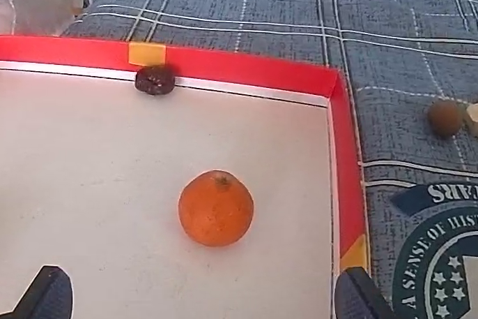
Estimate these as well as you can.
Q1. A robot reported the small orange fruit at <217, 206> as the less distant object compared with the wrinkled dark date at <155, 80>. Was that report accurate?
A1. yes

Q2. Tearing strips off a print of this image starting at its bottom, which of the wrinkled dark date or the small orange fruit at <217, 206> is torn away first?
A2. the small orange fruit

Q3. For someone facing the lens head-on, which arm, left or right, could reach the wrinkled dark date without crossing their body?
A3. right

